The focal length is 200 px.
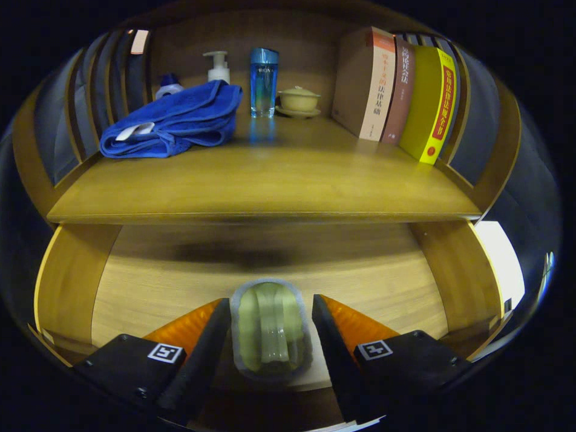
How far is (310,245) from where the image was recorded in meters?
0.27

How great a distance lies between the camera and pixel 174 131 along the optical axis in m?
0.17

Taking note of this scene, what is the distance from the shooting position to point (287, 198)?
144 mm

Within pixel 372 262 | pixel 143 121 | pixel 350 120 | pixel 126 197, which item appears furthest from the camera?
pixel 350 120

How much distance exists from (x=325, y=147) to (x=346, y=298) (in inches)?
8.40

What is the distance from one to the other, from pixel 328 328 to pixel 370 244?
0.694 ft

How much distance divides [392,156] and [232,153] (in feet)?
0.71

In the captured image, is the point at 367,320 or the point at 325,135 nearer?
the point at 367,320

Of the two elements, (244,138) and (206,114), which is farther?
(244,138)

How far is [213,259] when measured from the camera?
9.36 inches

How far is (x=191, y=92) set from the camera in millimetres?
186

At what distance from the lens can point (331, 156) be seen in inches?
8.33

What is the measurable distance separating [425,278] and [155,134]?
0.42m

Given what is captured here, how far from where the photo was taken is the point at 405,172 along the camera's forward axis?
209 mm

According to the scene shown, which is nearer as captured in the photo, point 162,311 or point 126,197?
point 126,197

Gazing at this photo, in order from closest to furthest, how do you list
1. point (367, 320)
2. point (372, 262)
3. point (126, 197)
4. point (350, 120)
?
point (367, 320) < point (126, 197) < point (372, 262) < point (350, 120)

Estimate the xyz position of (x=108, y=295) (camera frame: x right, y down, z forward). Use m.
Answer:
(-0.242, 0.123, 0.163)

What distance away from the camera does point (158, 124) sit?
16.9 cm

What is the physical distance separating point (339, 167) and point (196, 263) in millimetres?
214

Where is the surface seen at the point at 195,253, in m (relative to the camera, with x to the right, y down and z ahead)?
(-0.123, 0.057, 0.240)

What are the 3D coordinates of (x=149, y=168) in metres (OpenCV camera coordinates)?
(-0.145, -0.061, 0.168)

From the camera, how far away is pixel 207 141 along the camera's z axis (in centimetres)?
20.0

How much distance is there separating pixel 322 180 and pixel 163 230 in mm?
244
